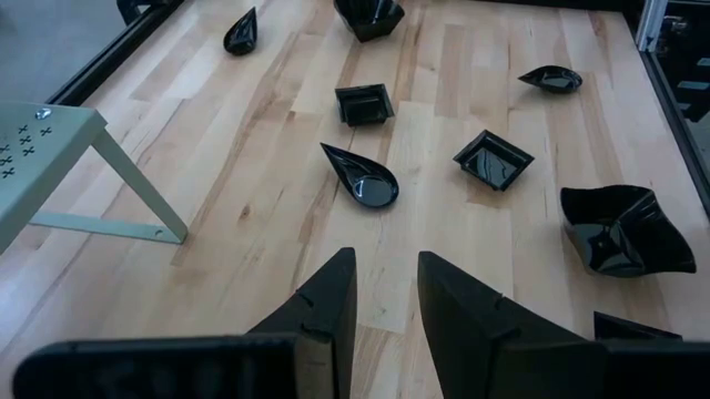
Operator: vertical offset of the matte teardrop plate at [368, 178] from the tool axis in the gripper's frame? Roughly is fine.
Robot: The gripper's vertical error to the matte teardrop plate at [368, 178], expressed in its own frame, is 5 centimetres down.
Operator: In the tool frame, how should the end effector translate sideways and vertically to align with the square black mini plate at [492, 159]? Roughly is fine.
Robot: Aligning the claw with the square black mini plate at [492, 159] in gripper coordinates takes 13 centimetres to the right and 3 centimetres down.
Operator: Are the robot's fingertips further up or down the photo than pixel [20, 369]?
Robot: In the photo, the robot's fingertips appear further up.
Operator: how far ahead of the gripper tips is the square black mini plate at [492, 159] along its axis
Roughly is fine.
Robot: The square black mini plate at [492, 159] is 28 centimetres ahead.
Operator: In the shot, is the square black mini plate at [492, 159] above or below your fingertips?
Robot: The square black mini plate at [492, 159] appears above the fingertips in the shot.
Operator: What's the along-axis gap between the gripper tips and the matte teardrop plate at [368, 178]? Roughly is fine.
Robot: 26 centimetres ahead.
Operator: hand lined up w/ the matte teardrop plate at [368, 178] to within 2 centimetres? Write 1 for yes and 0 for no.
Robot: 0
